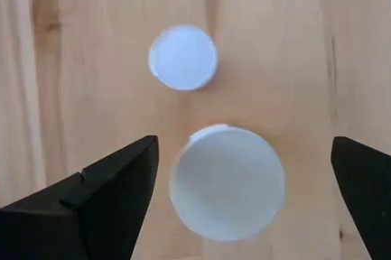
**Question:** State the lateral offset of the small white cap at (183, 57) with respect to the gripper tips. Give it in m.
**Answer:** left 0.028m

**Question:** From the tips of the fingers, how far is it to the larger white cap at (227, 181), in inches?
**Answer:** about 0.9in

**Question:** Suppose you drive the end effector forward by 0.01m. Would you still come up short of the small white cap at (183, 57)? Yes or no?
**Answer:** yes

